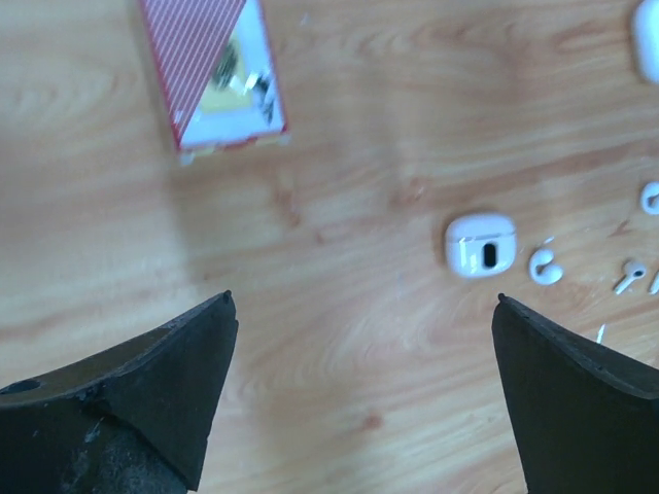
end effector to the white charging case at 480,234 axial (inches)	4.9
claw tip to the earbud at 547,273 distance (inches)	9.7
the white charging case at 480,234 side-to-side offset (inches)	3.1 right
